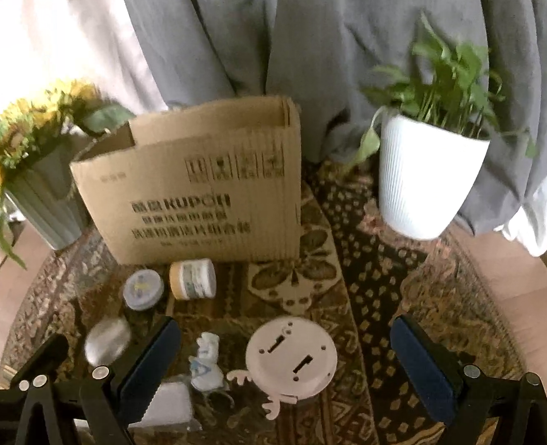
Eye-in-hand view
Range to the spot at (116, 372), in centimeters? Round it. 6
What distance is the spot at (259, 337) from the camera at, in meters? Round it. 0.18
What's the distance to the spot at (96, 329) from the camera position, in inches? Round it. 7
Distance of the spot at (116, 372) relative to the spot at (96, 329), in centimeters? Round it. 19
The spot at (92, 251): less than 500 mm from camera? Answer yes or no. yes
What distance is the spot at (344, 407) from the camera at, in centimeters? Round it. 16
